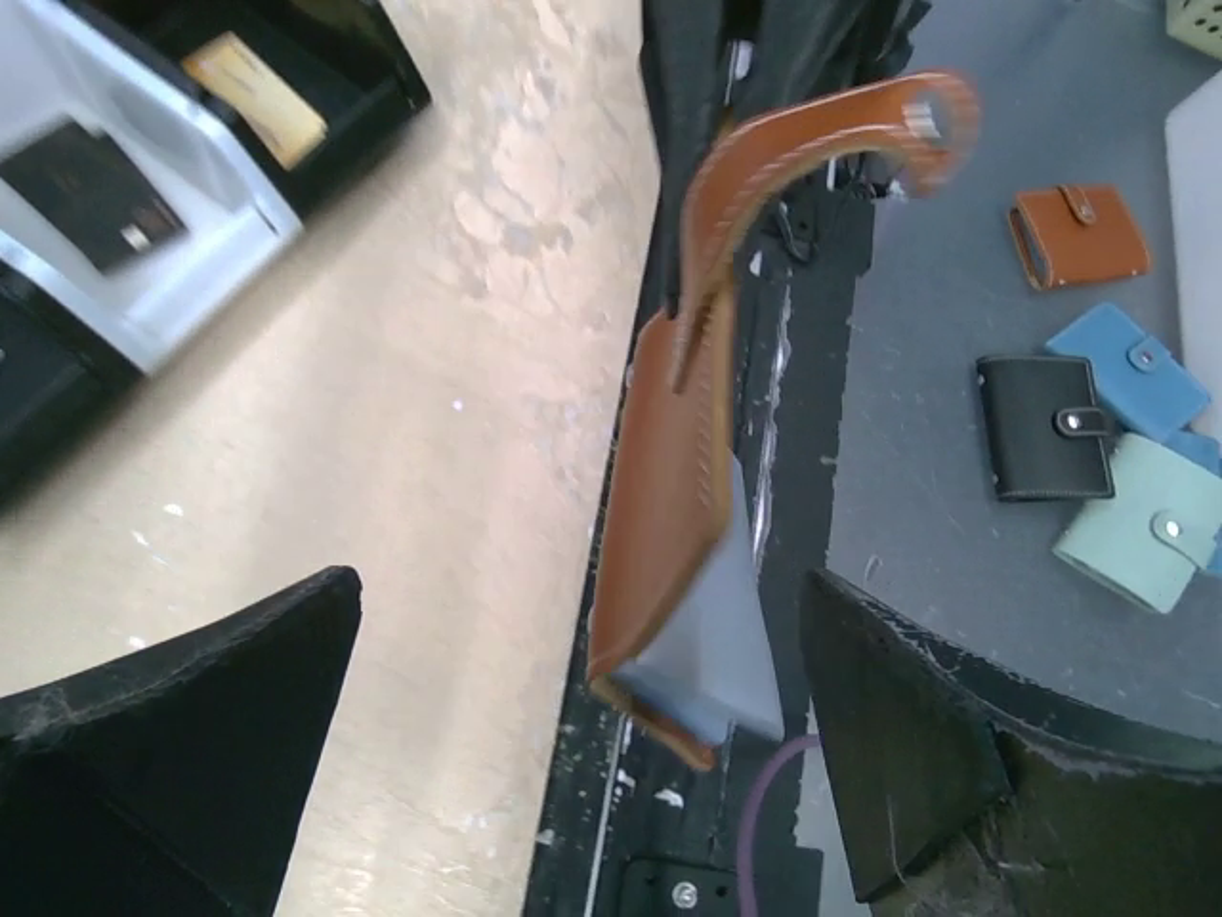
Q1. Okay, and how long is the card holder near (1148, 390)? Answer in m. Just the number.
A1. 0.10

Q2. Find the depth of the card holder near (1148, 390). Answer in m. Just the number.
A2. 0.53

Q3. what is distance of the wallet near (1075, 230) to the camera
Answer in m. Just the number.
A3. 0.57

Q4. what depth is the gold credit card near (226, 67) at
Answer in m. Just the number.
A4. 0.47

